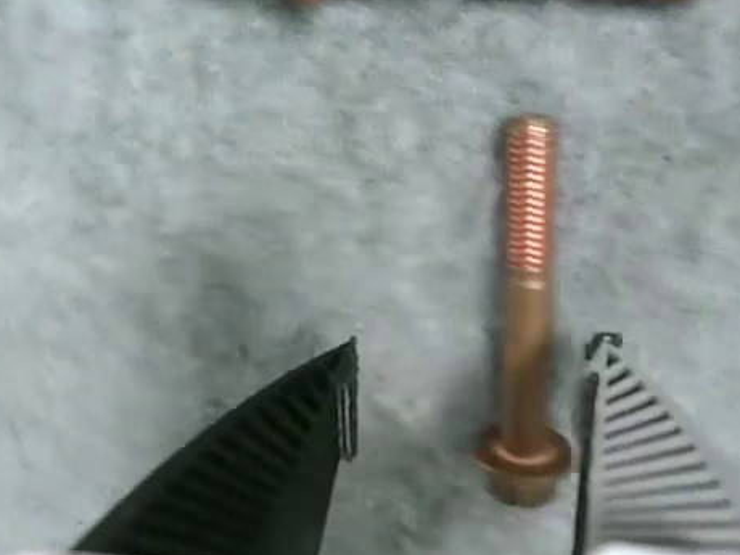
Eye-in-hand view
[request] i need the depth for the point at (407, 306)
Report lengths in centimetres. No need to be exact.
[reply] 15 cm.
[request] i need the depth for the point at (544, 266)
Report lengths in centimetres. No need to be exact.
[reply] 13 cm.
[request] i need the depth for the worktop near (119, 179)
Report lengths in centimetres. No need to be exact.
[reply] 17 cm.
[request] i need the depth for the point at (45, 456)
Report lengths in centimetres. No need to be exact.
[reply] 22 cm.
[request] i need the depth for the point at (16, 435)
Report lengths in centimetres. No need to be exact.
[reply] 22 cm.
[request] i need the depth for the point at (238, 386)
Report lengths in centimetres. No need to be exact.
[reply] 18 cm.
